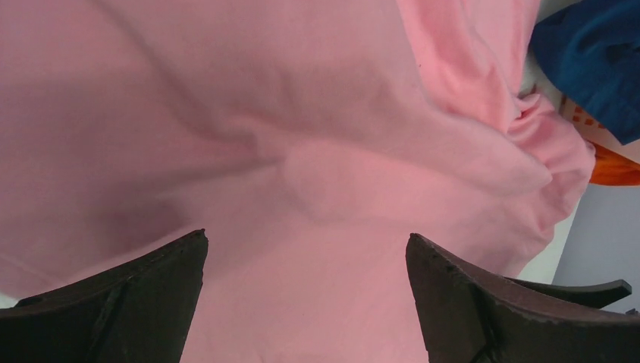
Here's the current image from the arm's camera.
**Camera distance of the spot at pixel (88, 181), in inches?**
Approx. 5.0 in

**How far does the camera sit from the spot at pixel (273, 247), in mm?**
Approx. 192 mm

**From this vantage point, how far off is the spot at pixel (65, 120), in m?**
Approx. 0.117 m

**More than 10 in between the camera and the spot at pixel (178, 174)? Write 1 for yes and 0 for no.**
0

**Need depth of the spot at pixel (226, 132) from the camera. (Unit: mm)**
Approx. 153 mm

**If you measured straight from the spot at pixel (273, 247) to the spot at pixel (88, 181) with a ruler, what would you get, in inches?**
Approx. 3.9 in

